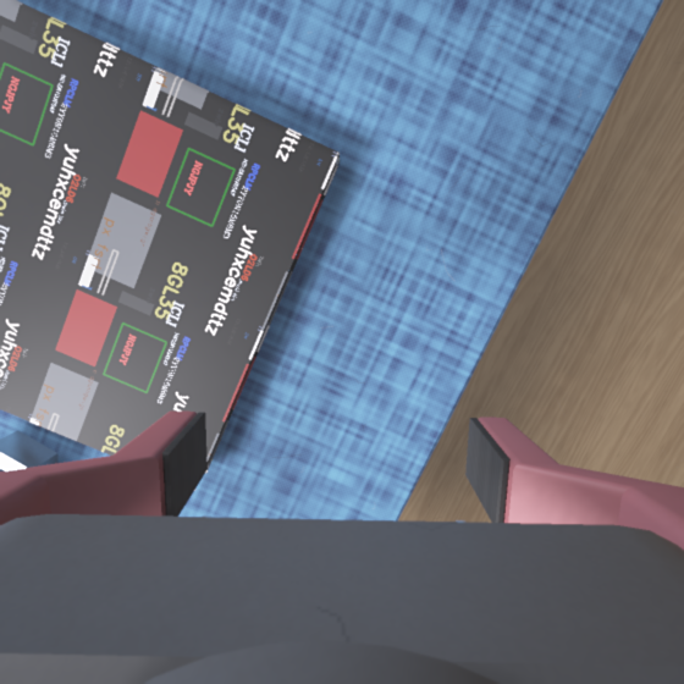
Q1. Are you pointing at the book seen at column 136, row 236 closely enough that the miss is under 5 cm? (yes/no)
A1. No.

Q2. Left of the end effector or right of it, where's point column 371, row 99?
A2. Right.

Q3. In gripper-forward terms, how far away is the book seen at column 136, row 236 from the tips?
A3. Approximately 87 mm.

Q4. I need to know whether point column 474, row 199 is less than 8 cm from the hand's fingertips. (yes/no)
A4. No.

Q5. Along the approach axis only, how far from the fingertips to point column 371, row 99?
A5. Approximately 107 mm.

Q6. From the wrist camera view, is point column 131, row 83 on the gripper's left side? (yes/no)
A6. Yes.

